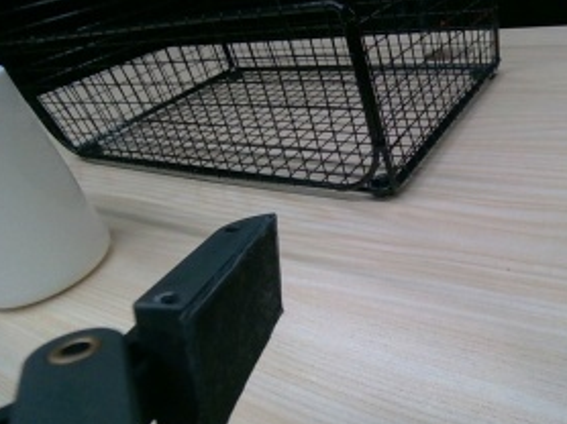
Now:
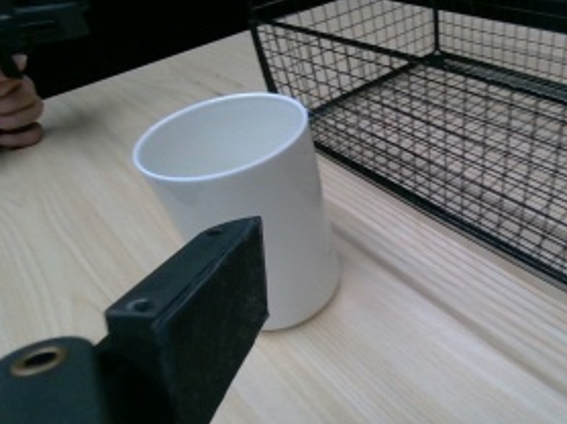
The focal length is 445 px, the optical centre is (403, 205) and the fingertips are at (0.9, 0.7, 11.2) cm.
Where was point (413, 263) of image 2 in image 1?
[190, 217]
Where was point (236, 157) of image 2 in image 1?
out of view
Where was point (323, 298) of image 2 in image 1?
[90, 265]
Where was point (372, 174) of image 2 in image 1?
[153, 163]
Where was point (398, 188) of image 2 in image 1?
[177, 166]
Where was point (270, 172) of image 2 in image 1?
out of view
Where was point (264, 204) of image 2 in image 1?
out of view
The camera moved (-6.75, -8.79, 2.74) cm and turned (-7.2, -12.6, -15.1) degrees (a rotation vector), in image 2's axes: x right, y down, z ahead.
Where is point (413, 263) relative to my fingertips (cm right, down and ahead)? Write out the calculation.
Same point in image 1: (190, 217)
Lens distortion: small
Without the rotation = (190, 217) rotated by (7.2, 12.6, 15.1) degrees = (309, 122)
Disparity in y = 122 - 263 = -141 px
Pixels from centre = 122 - 205 = -83 px
Depth = (focal length * move down - pixels from centre * move ahead) / disparity = (445 * (-8.79) - (-83) * 2.74) / (-141) = (-3911.55 - (-227.42)) / (-141) = -3684.13 / (-141) = 26.1 cm
Right of the camera = (x - centre x) * depth / focal length = (413 - 403) * 26.1 / 445 = 0.6 cm
Down from the camera = (y - centre y) * depth / focal length = (263 - 205) * 26.1 / 445 = 3.4 cm
From the fingertips = (right, down, depth) - fingertips = (0.6, 3.4, 26.1) - (0.9, 0.7, 11.2) = (-0.3, 2.7, 14.9) cm
Would the fingertips close on that exact spot? no
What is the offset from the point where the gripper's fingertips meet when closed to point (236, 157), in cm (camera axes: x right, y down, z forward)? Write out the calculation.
Same point in image 1: out of view, so can't triangulate
Depth by eye ≈ 23.1 cm
Right of the camera = (x - centre x) * depth / focal length = (236 - 403) * 23.1 / 445 = -8.7 cm
Down from the camera = (y - centre y) * depth / focal length = (157 - 205) * 23.1 / 445 = -2.5 cm
From the fingertips = (right, down, depth) - fingertips = (-8.7, -2.5, 23.1) - (0.9, 0.7, 11.2) = (-9.6, -3.2, 11.9) cm
Would the fingertips close on that exact spot? no
